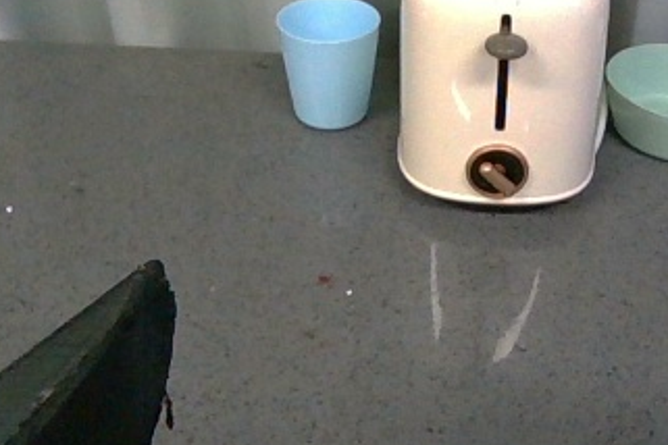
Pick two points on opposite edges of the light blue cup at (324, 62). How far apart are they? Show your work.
Real size ≈ 6.6 cm
Edge pixels: (284, 62), (373, 62)
Size in the image = 373 − 284 = 89 px
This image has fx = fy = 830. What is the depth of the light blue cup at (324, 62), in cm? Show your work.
Depth = focal length × real size / size in the image = 830 × 6.6 / 89 = 61.6 cm
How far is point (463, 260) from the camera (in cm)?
52.0
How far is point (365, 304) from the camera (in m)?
0.485
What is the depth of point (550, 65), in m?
0.490
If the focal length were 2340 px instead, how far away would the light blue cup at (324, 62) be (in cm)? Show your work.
Depth = focal length × real size / size in the image = 2340 × 6.6 / 89 = 173.5 cm
